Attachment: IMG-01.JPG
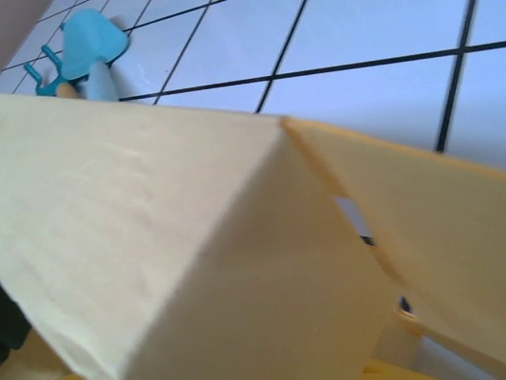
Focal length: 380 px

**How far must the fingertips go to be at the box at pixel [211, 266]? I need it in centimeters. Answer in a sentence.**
From the end effector fingertips to the box at pixel [211, 266] it is 5.2 centimetres.

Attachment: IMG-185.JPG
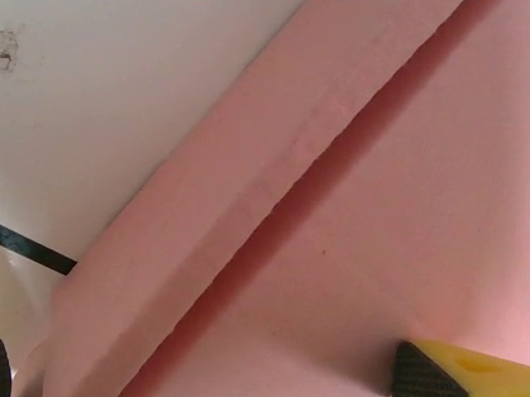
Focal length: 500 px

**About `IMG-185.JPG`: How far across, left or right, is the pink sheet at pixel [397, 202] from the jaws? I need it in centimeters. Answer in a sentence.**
The left/right displacement of the pink sheet at pixel [397, 202] relative to the tool tip is 3.1 centimetres right.

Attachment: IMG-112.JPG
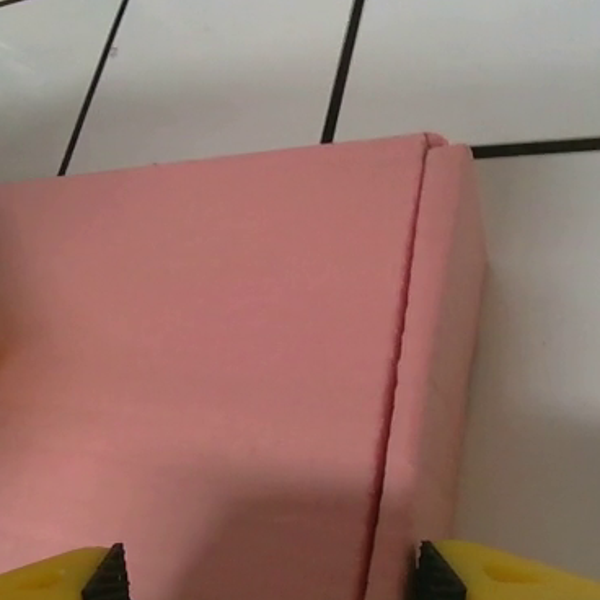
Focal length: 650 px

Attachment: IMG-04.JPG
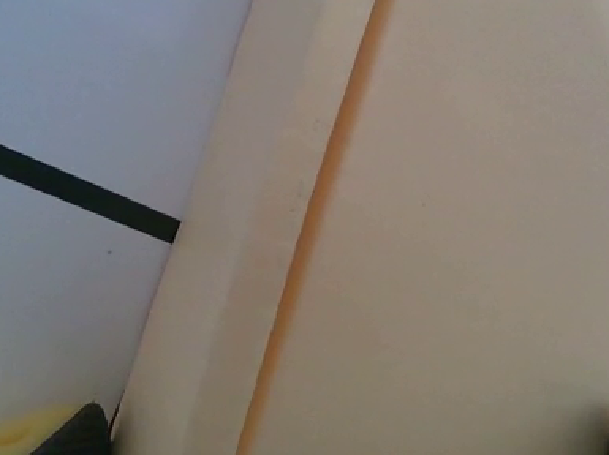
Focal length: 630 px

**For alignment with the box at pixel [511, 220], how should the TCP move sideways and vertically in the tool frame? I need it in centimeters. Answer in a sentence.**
The planar move that aligns the end effector with the box at pixel [511, 220] is 1.9 centimetres right and 3.5 centimetres up.

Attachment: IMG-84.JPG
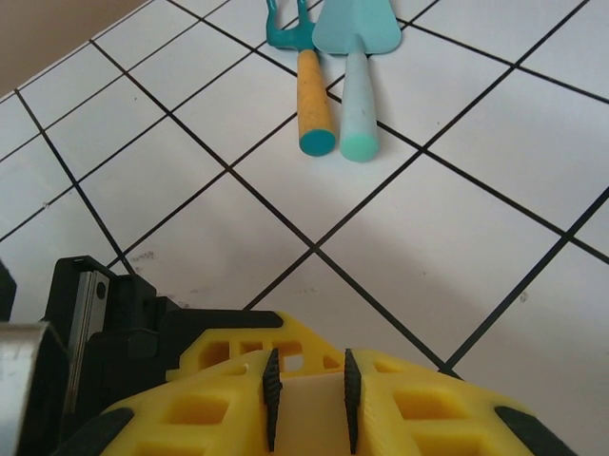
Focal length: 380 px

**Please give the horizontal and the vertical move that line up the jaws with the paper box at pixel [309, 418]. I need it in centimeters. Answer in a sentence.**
Aiming the tool tip at the paper box at pixel [309, 418] without moving forward requires 0.1 centimetres left and 1.5 centimetres down.

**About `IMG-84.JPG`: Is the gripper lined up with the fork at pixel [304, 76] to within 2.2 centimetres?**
No

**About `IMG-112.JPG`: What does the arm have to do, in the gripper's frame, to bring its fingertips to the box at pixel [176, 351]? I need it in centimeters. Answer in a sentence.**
To land the fingertips on the box at pixel [176, 351], translate the gripper 1.7 centimetres left, 1.7 centimetres up and 3.9 centimetres forward.

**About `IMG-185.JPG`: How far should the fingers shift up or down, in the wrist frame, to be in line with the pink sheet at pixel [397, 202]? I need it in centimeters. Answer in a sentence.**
From the hand camera's perspective, the pink sheet at pixel [397, 202] is offset from the gripper centerline by 3.5 centimetres up.

